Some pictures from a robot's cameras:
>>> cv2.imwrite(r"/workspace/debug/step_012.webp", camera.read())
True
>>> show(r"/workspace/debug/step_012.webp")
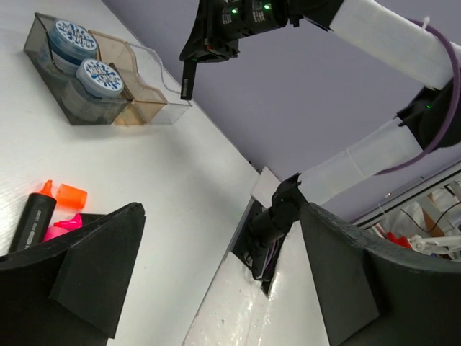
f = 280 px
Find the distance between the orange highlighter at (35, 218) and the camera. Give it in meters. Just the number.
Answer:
0.29
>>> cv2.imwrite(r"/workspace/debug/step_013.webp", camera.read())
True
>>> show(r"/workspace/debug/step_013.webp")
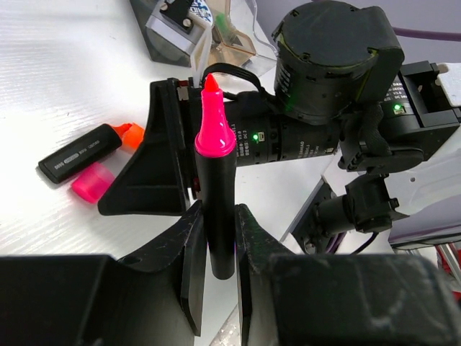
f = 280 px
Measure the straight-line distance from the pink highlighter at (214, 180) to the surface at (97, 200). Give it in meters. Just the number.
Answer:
0.18
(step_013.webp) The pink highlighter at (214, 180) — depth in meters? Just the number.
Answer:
0.11
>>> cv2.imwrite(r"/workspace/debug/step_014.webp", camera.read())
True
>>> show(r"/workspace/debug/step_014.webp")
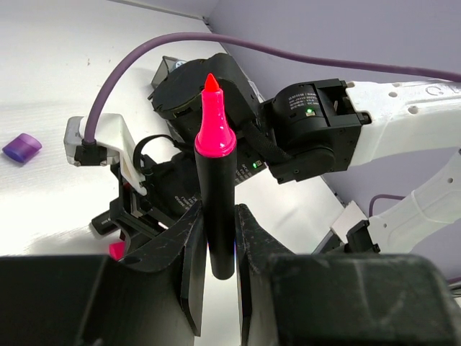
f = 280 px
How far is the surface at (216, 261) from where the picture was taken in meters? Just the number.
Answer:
0.13
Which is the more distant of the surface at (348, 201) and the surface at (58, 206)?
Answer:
surface at (348, 201)
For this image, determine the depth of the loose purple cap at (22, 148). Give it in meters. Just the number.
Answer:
0.33
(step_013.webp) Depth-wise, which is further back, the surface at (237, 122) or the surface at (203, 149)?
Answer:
surface at (237, 122)
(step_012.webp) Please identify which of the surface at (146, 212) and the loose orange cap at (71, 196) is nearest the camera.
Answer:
loose orange cap at (71, 196)
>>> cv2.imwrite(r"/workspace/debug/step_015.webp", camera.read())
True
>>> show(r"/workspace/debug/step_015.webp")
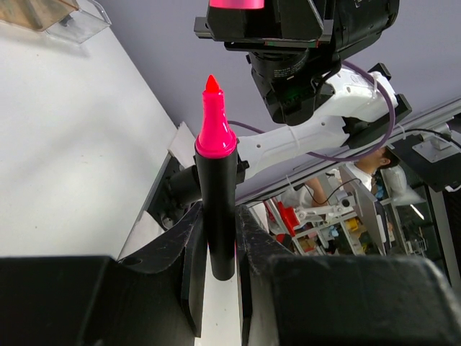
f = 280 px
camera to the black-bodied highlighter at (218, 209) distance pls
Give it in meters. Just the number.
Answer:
0.12
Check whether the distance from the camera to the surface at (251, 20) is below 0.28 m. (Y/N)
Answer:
Y
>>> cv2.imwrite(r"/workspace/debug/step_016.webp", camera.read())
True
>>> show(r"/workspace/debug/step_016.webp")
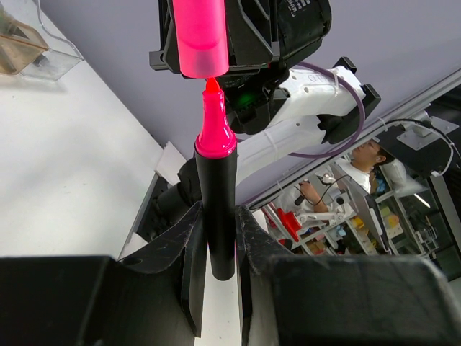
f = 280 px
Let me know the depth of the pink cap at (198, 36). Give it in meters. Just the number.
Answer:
0.08
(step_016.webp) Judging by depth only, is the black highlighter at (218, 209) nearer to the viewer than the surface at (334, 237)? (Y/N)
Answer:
Y
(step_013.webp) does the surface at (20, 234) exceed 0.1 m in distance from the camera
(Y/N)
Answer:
Y
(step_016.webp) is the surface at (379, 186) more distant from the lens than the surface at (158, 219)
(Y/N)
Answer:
Y
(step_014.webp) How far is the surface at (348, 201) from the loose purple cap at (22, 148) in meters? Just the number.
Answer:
0.76
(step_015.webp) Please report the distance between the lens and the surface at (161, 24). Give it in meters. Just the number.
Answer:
0.65
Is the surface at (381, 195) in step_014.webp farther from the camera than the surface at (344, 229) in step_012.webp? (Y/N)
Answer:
Y
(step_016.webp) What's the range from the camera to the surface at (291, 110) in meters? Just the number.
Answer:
0.36
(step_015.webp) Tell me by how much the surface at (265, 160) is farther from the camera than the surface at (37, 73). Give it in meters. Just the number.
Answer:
0.13
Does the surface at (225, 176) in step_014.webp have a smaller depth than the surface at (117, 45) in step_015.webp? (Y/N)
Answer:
Y
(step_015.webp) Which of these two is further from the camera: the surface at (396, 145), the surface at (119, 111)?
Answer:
surface at (396, 145)
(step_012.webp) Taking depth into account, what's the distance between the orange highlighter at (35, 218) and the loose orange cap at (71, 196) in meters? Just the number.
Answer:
0.05
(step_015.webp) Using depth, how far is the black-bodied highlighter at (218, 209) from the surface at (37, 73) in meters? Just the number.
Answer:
0.36
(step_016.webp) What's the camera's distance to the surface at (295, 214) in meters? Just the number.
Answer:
1.56
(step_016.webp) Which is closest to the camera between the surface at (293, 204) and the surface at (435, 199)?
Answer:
surface at (293, 204)
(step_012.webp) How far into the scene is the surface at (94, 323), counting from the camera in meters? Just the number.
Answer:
0.10
